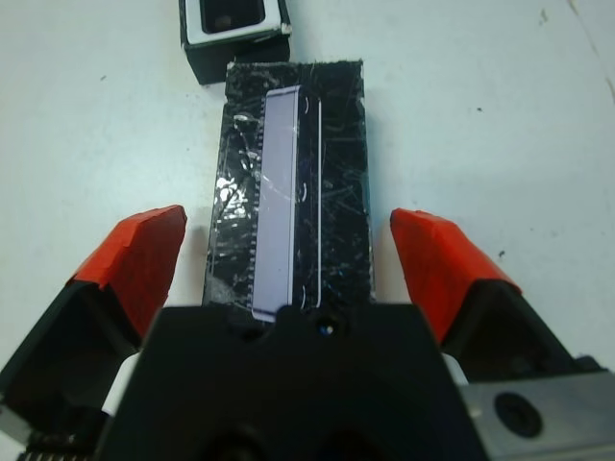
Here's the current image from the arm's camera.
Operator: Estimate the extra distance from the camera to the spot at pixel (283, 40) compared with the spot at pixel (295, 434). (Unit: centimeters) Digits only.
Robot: 8.9
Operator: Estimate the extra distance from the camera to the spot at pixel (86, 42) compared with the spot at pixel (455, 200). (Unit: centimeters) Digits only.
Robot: 3.6
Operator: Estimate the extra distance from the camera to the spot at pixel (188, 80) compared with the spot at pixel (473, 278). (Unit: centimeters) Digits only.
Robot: 7.6
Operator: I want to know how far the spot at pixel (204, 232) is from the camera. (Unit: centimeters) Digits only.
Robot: 12.8
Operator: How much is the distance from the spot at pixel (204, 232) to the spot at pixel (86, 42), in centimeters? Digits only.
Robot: 13.8
